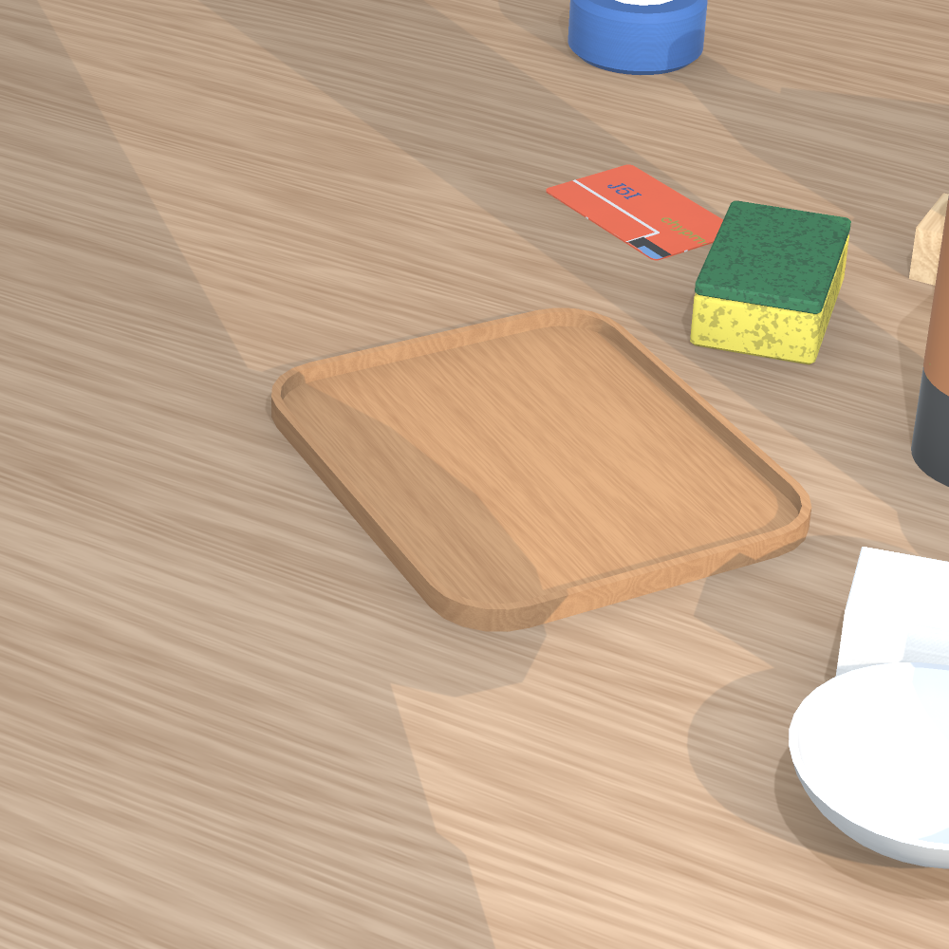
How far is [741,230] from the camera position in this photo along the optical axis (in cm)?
115.4

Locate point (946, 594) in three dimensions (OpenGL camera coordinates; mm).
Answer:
(166, -42, -904)

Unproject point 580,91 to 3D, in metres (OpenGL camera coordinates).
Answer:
(0.056, 0.201, -1.351)

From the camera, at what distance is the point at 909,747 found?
88.9 cm

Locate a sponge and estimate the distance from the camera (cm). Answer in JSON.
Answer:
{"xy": [771, 282], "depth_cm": 111.4}

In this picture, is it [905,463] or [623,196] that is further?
[623,196]

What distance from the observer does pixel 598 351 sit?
1.12 metres

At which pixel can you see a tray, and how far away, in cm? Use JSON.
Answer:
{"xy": [536, 467], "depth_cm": 103.6}

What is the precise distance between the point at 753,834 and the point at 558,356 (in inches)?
12.31

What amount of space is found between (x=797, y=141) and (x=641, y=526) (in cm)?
37.3

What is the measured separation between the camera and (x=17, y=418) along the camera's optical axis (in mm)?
1059

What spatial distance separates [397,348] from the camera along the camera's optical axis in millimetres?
1099

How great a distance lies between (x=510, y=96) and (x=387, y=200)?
0.14 metres

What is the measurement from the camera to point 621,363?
1107 millimetres

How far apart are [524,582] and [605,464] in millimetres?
91

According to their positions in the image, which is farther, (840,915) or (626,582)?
(626,582)

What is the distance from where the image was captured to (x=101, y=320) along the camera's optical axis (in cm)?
113.0

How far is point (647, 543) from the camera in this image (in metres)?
0.99

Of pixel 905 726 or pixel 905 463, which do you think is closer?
pixel 905 726
